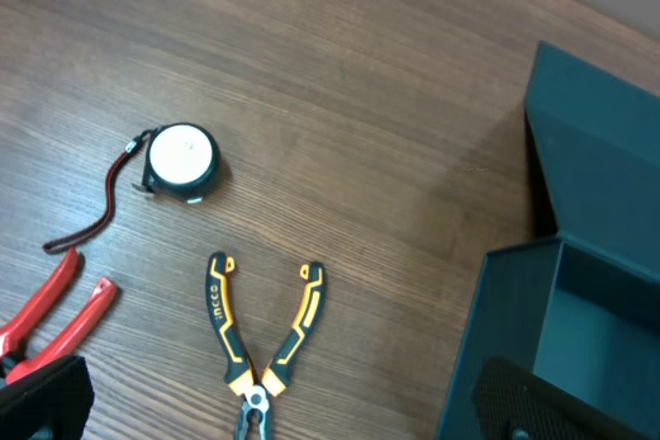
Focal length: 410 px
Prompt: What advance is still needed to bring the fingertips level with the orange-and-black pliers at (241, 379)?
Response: Roughly 14.3 cm

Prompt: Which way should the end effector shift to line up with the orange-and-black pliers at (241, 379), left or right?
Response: Left

